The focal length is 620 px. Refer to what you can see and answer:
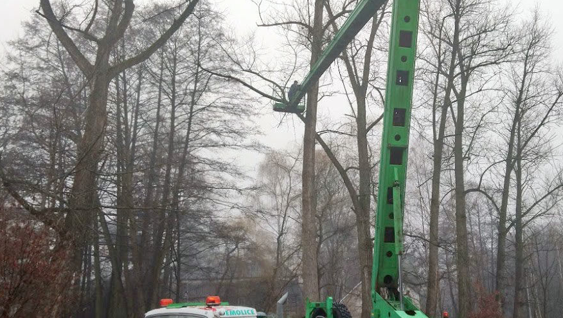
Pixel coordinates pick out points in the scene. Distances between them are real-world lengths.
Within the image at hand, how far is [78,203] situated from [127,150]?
14721mm

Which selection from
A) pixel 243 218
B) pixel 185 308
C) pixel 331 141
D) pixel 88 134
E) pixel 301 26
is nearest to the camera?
pixel 185 308

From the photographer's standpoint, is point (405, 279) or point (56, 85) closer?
point (56, 85)

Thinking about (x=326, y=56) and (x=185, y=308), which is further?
(x=326, y=56)

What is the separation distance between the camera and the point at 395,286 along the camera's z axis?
40.2 feet

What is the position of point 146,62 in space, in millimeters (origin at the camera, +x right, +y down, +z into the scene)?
(-5963, -4302, 27884)

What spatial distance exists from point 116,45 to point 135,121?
13.8 meters

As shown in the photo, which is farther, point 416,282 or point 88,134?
point 416,282

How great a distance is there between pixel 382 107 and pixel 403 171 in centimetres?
1082

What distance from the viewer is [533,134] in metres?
27.5

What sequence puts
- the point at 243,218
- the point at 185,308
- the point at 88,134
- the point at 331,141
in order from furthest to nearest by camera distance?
the point at 243,218
the point at 331,141
the point at 88,134
the point at 185,308

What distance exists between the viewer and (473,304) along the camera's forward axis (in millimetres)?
25314

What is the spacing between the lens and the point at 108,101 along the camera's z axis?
2414 centimetres

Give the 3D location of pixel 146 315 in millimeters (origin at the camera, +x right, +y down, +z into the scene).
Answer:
(-2248, 2622, 10510)

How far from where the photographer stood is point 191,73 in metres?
28.4

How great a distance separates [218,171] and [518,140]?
1391 centimetres

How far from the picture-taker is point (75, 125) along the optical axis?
16187 mm

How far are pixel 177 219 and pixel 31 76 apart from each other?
8264 millimetres

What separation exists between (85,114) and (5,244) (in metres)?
5.67

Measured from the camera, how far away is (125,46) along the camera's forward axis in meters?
24.3

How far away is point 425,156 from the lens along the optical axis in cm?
3548

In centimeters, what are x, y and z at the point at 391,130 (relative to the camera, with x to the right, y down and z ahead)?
(218, -57, 1224)

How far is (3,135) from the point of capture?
22.6 meters
